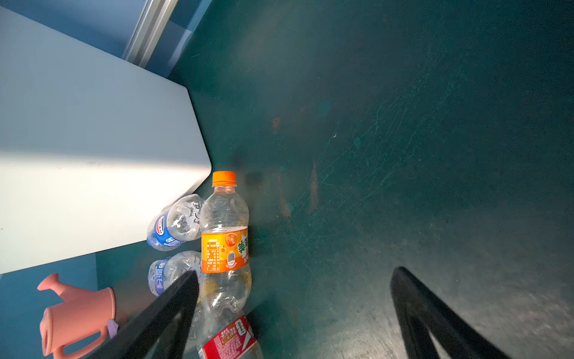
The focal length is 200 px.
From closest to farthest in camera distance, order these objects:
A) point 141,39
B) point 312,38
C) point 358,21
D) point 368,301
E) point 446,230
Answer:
point 446,230
point 368,301
point 358,21
point 312,38
point 141,39

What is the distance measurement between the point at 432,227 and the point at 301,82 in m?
0.196

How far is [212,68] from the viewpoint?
0.364 metres

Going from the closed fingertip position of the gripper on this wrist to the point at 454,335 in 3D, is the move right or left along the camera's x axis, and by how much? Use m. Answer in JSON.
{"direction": "right", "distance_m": 0.049}

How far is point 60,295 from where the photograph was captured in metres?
0.501

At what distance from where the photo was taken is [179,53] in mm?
435

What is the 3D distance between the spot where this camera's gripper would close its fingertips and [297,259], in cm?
15.0

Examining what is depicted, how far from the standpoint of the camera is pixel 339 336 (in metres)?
0.201

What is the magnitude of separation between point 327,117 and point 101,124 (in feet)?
0.874

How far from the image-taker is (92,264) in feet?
2.220

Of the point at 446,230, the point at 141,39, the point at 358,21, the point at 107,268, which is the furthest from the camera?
the point at 107,268

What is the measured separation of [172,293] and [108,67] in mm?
345

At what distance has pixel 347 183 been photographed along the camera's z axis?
208 mm

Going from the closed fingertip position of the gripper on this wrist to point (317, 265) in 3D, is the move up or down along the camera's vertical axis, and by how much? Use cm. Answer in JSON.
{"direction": "down", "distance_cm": 5.0}

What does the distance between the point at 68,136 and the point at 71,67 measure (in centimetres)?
10.1

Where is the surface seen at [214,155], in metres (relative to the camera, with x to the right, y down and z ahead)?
(-0.124, -0.018, 0.340)

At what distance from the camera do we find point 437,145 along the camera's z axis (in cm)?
16.7

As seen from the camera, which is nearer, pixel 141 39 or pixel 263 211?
pixel 263 211

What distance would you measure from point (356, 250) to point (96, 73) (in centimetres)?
38.3

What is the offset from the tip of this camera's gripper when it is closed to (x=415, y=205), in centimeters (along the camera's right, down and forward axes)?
(11.1, -1.9, 7.8)

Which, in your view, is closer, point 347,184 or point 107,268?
point 347,184

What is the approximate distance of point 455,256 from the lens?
0.155 meters

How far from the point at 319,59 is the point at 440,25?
0.115 m

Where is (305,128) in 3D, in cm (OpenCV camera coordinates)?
(2.1, -4.3, 24.2)

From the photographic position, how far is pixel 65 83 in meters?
0.231

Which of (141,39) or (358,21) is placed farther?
(141,39)

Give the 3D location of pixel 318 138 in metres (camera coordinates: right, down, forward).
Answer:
(0.035, -0.030, 0.231)
